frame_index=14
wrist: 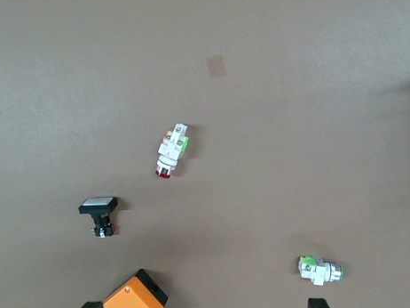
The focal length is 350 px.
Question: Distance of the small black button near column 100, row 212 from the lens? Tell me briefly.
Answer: It's roughly 52.4 cm from the lens.

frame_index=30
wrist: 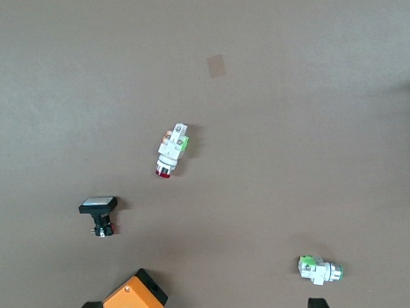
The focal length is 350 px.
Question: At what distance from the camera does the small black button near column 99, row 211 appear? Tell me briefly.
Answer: 52.3 cm, roughly.

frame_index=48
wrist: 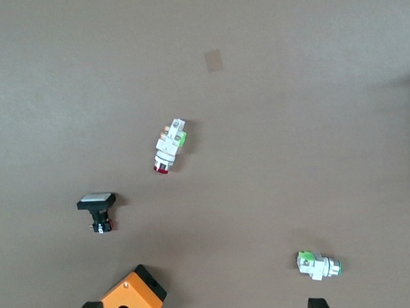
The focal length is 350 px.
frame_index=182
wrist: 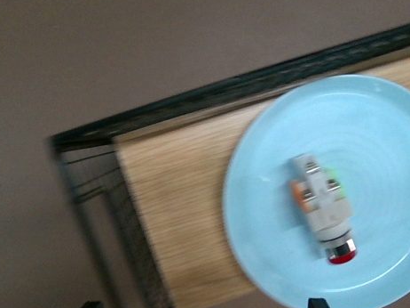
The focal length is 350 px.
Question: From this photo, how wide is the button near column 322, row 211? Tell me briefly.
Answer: Something like 3.3 cm.

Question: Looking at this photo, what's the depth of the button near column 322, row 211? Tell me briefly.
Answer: Approximately 24.9 cm.

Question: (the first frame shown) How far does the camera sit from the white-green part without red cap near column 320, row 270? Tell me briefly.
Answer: About 51.1 cm from the camera.

